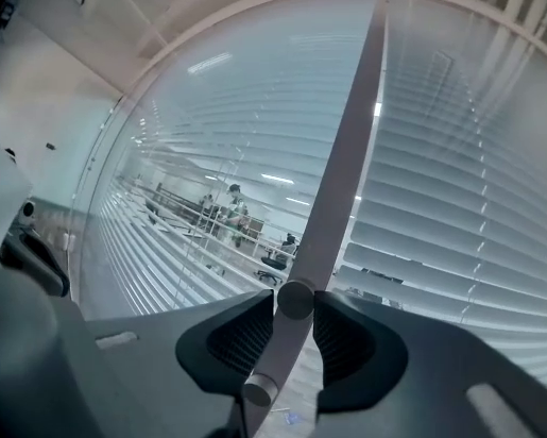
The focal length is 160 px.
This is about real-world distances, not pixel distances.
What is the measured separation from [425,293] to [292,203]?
181mm

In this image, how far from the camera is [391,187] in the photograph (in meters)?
0.146

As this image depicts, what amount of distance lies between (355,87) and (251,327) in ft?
0.927

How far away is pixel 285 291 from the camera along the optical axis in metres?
0.107

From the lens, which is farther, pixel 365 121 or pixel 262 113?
pixel 262 113

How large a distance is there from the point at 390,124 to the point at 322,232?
17.0 cm

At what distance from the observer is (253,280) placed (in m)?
0.196

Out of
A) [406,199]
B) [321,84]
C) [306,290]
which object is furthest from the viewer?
[321,84]

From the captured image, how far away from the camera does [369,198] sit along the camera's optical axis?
15.2 centimetres

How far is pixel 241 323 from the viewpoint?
0.071 metres

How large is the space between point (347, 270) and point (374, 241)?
4.0 cm

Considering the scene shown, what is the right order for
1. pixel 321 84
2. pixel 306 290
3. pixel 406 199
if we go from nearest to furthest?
pixel 306 290 < pixel 406 199 < pixel 321 84

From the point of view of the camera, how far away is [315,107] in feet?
0.691

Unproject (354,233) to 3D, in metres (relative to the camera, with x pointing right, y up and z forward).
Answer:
(0.082, -0.015, 0.151)

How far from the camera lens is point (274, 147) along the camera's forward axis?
0.740 ft

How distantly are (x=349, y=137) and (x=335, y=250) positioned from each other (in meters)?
0.122

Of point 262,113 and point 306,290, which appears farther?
point 262,113

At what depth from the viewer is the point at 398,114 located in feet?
0.505

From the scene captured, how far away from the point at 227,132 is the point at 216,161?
0.200 ft

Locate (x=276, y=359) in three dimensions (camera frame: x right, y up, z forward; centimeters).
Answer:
(-0.1, -12.2, 11.5)

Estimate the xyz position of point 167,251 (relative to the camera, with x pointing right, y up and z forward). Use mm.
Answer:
(-201, -61, 281)

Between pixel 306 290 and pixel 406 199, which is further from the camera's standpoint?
pixel 406 199

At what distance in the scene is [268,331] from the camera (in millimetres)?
97
